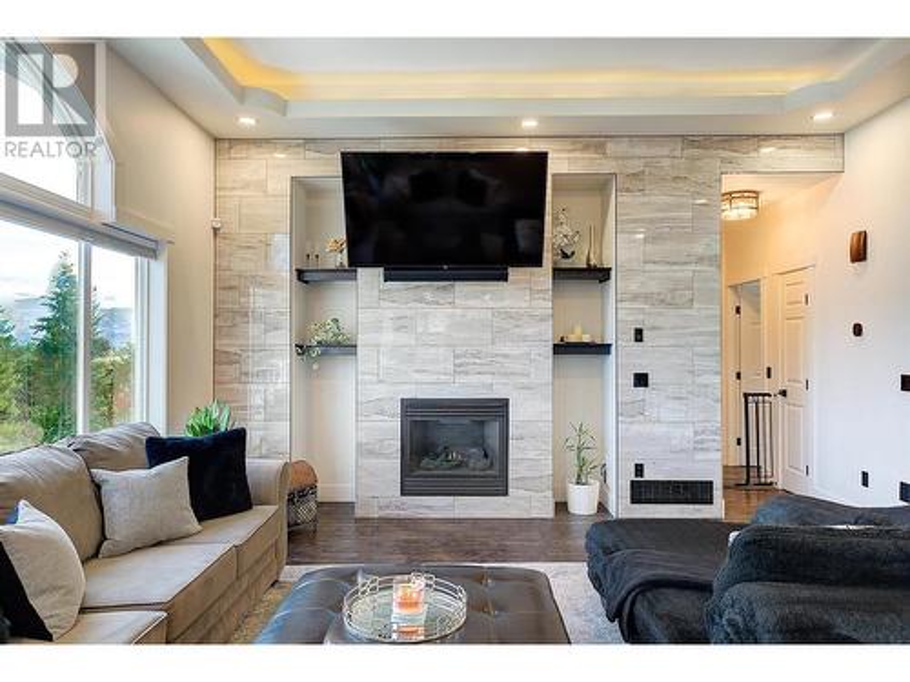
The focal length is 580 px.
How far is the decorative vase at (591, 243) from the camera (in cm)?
501.2
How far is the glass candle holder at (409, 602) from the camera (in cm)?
183.0
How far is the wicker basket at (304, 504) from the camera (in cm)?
423.0
